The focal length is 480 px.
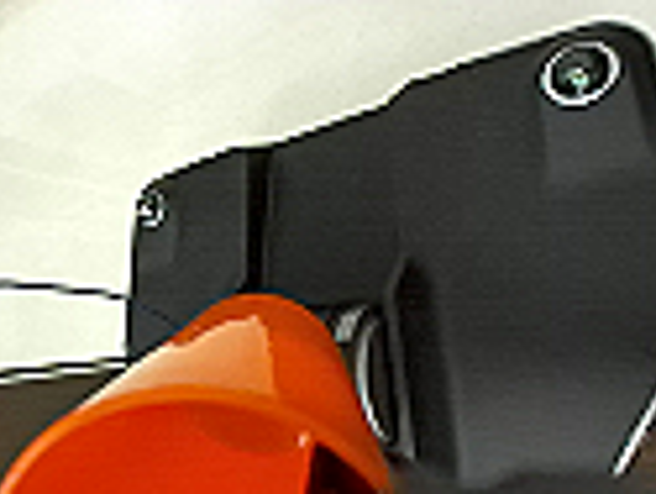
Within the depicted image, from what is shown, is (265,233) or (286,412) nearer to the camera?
(286,412)

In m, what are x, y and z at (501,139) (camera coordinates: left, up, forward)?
(-0.158, 0.099, 0.453)

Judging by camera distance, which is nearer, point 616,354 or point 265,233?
point 616,354

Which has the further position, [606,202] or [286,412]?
[606,202]

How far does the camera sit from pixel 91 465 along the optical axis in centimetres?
11.5

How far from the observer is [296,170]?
636mm

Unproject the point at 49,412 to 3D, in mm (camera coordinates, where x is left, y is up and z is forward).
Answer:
(121, -72, 196)

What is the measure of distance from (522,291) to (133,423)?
363 millimetres

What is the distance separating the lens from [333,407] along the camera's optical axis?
111 mm

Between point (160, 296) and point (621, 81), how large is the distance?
56.6 cm

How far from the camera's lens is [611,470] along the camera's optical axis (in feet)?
1.047

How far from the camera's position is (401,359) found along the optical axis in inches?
16.20

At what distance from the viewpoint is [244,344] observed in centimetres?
13.1

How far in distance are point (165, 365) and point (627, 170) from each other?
1.334ft

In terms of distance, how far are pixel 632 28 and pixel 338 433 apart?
46.0cm

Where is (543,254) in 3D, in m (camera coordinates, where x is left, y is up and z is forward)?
(-0.179, -0.007, 0.418)

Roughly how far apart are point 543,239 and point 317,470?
36.1 centimetres

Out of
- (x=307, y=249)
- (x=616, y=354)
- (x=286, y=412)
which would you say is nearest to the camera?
(x=286, y=412)

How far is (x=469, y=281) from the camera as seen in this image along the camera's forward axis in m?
0.435

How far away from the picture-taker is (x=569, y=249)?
16.16 inches

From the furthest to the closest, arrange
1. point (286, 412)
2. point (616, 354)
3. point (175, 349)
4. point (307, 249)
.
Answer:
point (307, 249)
point (616, 354)
point (175, 349)
point (286, 412)

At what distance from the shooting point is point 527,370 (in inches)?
15.85

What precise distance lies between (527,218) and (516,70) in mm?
141
